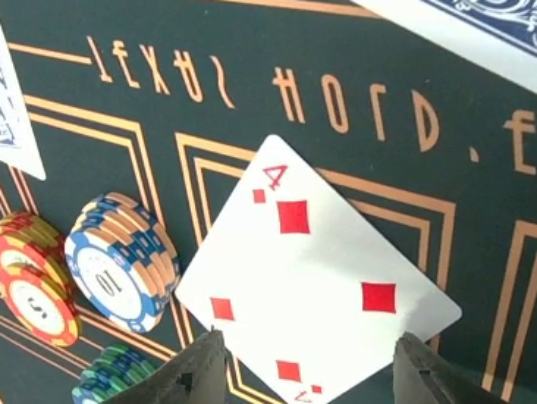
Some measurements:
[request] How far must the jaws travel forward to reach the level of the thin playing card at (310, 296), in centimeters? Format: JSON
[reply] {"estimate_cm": 1.8}
